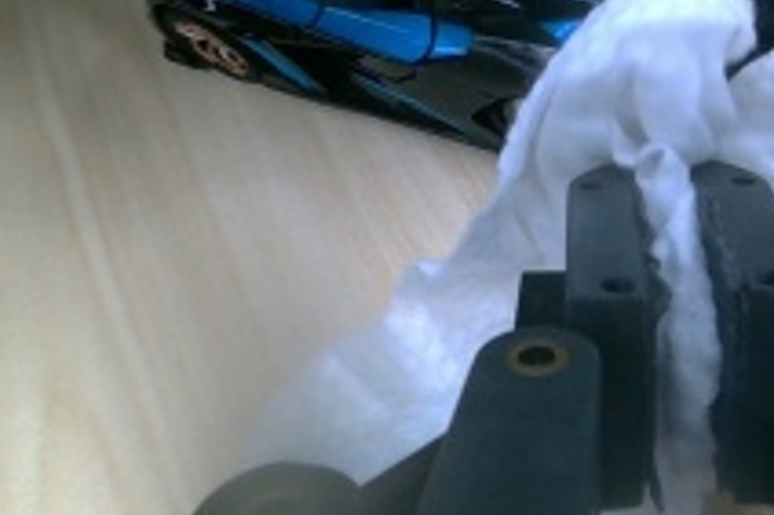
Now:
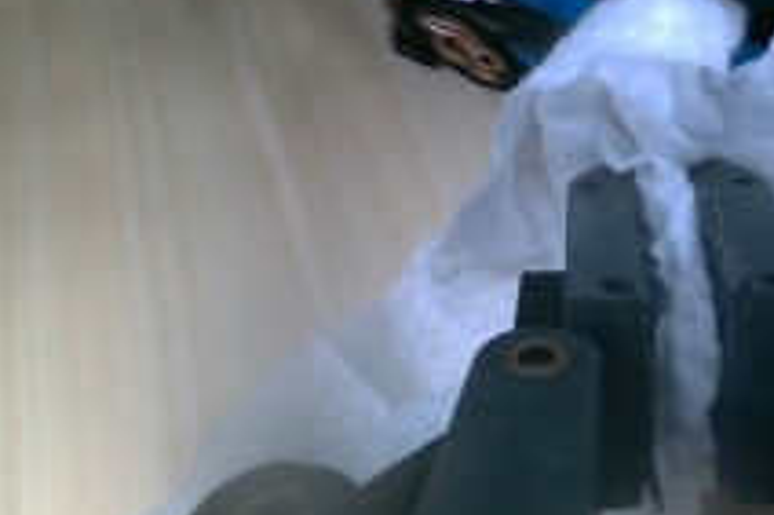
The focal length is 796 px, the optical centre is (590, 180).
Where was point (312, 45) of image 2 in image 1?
[103, 63]
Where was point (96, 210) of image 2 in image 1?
out of view
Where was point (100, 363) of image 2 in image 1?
out of view
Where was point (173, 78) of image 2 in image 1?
out of view
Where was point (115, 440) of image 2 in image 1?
out of view
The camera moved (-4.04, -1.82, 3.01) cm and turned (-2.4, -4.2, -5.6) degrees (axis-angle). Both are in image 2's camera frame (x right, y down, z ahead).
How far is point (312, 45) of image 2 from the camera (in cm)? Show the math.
Same point in image 1: (103, 63)
Lens distortion: small
With the camera's turn undone = (103, 63) rotated by (2.4, 4.2, 5.6) degrees = (191, -9)
Shift in x = 191 − 312 = -121 px
Pixels from centre = 191 − 590 = -399 px
Depth = (focal length × move right − pixels from centre × move ahead) ÷ shift = (796 × (-4.04) − (-399) × 3.01) ÷ (-121) = (-3215.84 − (-1200.99)) ÷ (-121) = -2014.85 ÷ (-121) = 16.7 cm
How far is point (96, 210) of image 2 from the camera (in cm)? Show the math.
Same point in image 1: out of view, so can't triangulate
Depth ≈ 15.0 cm
